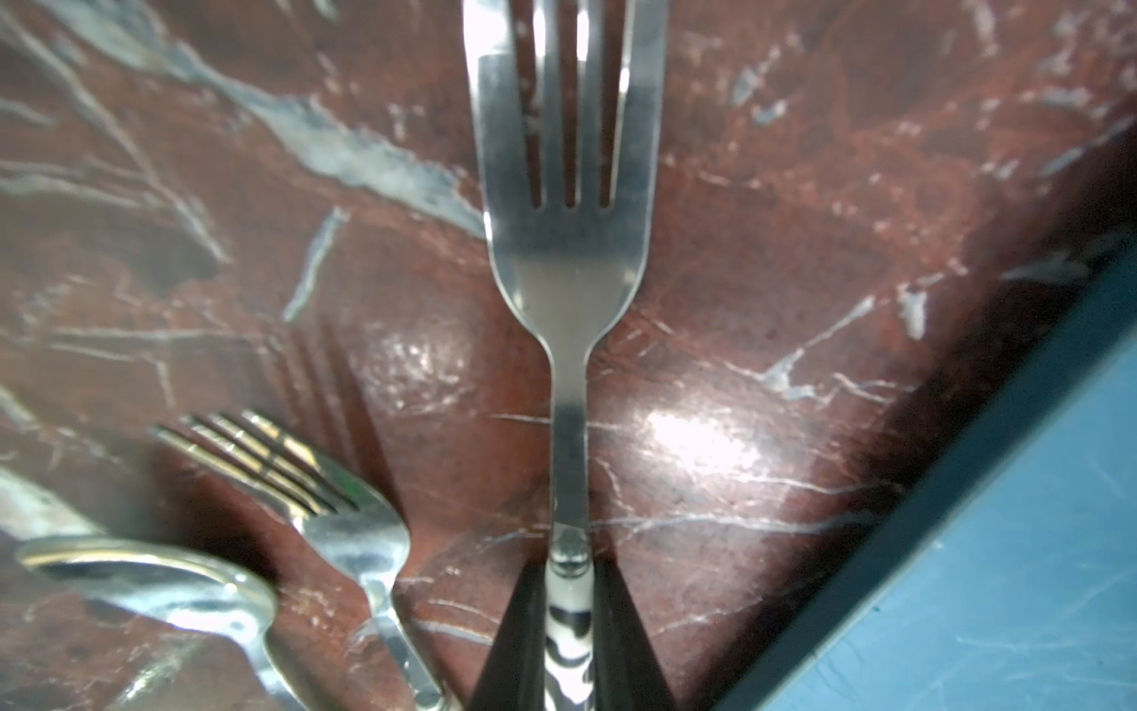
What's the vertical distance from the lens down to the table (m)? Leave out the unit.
0.060
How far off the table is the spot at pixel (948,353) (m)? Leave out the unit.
0.000
